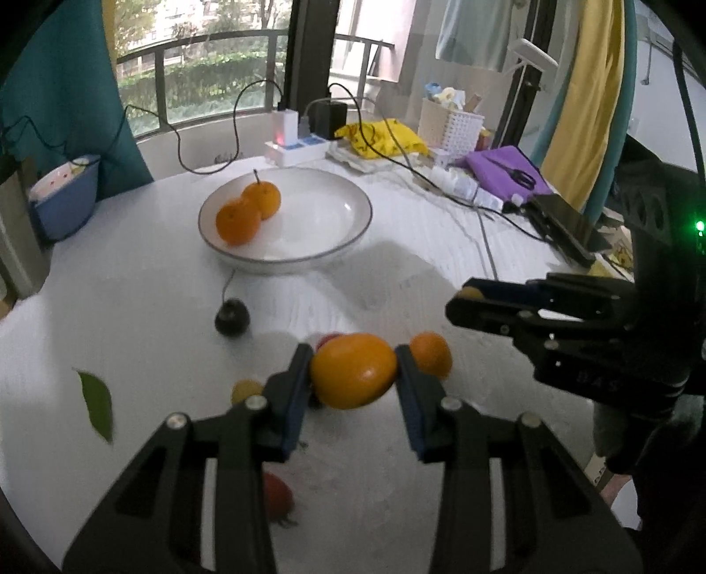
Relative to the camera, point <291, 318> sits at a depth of 202 millimeters.
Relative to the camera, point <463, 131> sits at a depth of 420 millimeters.
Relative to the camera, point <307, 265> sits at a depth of 217 millimeters.
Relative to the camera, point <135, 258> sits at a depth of 217 millimeters.
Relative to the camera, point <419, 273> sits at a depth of 253 millimeters.
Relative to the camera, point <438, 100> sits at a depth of 396 millimeters.
